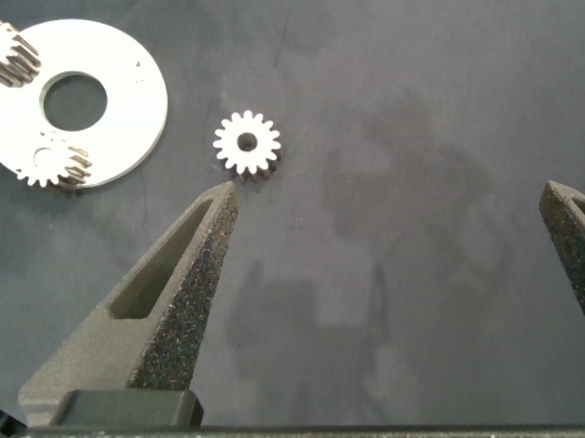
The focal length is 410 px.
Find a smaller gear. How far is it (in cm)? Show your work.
Pixel: (60, 164)
Endpoints: (52, 185), (56, 138)
Size in the image = √((56 - 52)² + (185 - 138)²) = 47 px
True size ≈ 3.5 cm
Distance = focal length × true size / size in the image = 410 × 3.5 / 47 = 30.5 cm
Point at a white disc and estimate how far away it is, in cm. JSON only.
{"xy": [83, 48], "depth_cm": 32.5}
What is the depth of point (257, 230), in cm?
33.4
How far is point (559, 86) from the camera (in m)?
0.390
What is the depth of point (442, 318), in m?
0.345
